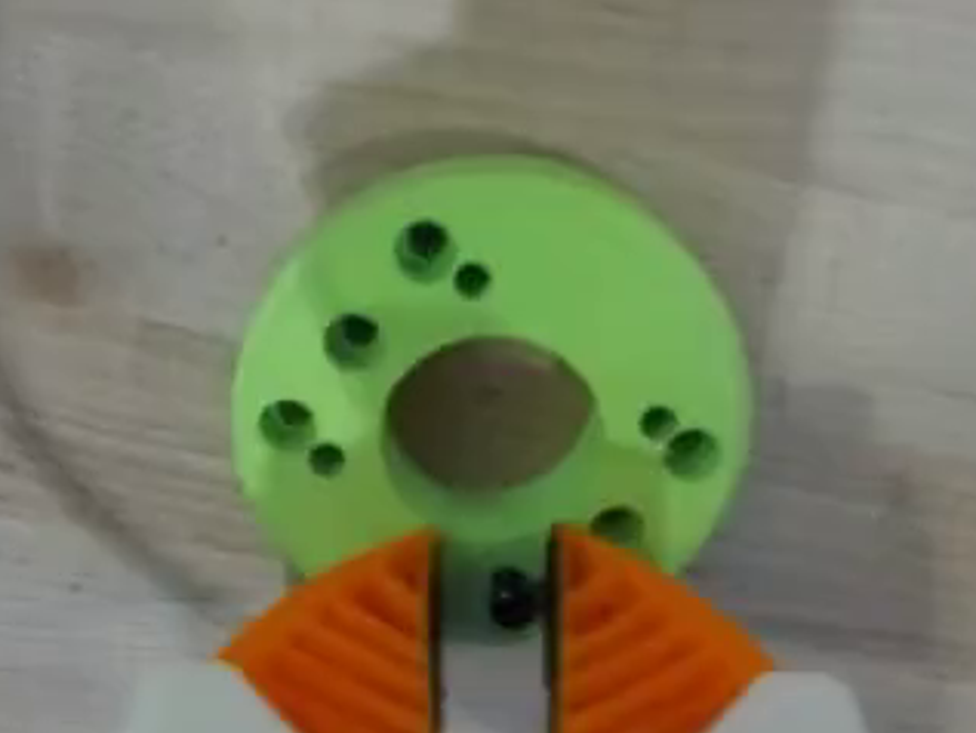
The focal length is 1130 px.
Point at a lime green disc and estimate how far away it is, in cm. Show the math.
Location: (491, 247)
Opposite edges: (239, 469), (728, 308)
Size in pixels = sqrt((728 - 239)^2 + (469 - 308)^2) = 515 px
Real size: about 8.8 cm
Depth = focal length * real size / size in pixels = 1130 * 8.8 / 515 = 19.3 cm
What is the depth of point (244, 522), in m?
0.22
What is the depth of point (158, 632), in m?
0.23
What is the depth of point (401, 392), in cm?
20.7
